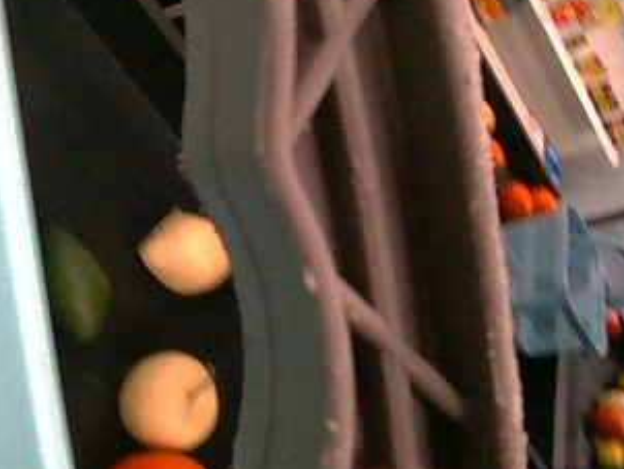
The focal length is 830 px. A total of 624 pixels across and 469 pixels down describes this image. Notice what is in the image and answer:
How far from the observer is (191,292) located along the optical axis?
0.78m

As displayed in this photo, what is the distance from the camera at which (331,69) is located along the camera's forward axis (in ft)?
0.21

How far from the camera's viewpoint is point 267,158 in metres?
0.06

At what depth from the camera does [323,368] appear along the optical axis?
6.3 centimetres

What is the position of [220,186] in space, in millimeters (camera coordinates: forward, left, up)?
(65, 7, 4)

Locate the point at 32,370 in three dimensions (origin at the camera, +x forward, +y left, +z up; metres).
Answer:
(0.231, 0.079, -0.038)

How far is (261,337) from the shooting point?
2.61 inches

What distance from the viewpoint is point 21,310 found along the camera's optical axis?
0.22 meters

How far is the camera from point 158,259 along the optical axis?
0.75 metres

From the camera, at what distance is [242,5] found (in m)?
0.06

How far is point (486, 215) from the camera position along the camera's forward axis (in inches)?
2.60

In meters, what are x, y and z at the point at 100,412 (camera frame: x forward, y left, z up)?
(0.672, 0.174, -0.145)
